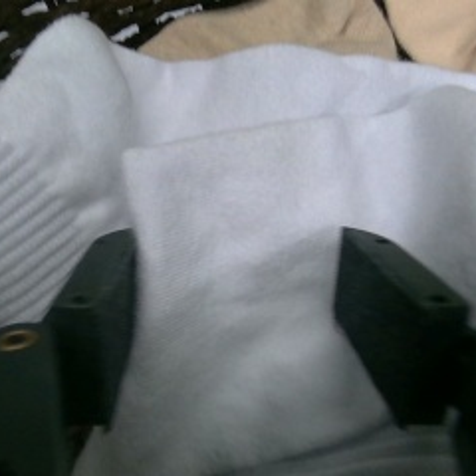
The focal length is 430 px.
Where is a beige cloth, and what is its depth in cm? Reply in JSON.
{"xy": [336, 24], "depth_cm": 14.9}
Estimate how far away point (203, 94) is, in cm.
11.9
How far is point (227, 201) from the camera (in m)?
0.09
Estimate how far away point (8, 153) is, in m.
0.09
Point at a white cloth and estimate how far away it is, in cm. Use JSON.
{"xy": [334, 141], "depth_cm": 10.0}
